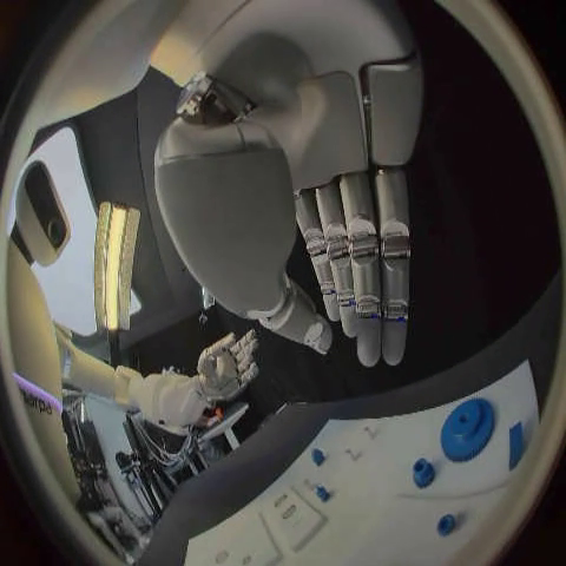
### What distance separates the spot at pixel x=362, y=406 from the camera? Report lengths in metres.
The z-distance from the camera to the spot at pixel x=362, y=406 is 0.291 metres.

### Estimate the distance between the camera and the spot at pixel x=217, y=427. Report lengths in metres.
In camera coordinates, the spot at pixel x=217, y=427 has a depth of 1.175 metres.

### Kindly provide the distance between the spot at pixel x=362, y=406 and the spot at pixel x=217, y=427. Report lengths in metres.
The actual distance between the spot at pixel x=362, y=406 and the spot at pixel x=217, y=427 is close to 1.485 metres.

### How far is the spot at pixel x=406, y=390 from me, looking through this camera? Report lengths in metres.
The estimated depth of the spot at pixel x=406, y=390 from the camera is 0.223 metres.

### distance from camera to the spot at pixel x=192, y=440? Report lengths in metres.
The camera is separated from the spot at pixel x=192, y=440 by 0.923 metres.

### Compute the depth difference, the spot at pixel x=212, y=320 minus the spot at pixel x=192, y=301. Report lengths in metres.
Along the optical axis, the spot at pixel x=212, y=320 lies beyond the spot at pixel x=192, y=301 by 0.381 metres.

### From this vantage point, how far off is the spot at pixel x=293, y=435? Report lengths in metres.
The distance between the lens and the spot at pixel x=293, y=435 is 0.375 metres.

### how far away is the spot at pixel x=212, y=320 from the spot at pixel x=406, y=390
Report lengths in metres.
From the spot at pixel x=406, y=390 to the spot at pixel x=212, y=320 it is 2.930 metres.

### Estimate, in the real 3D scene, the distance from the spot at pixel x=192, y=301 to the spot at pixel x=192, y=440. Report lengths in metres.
The distance separating the spot at pixel x=192, y=301 and the spot at pixel x=192, y=440 is roughly 1.743 metres.

